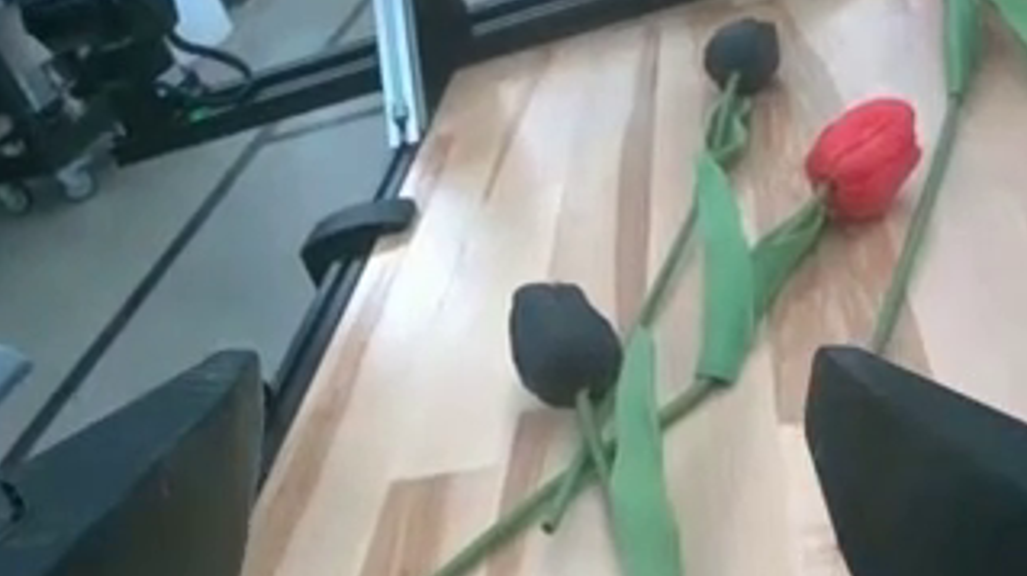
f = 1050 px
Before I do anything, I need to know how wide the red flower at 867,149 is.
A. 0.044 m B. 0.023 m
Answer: A
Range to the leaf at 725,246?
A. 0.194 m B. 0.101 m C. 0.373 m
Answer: C
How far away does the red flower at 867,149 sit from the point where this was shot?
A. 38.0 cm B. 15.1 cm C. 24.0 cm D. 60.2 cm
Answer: A
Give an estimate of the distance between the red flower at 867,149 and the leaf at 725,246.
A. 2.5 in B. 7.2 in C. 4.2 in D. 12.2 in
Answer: A
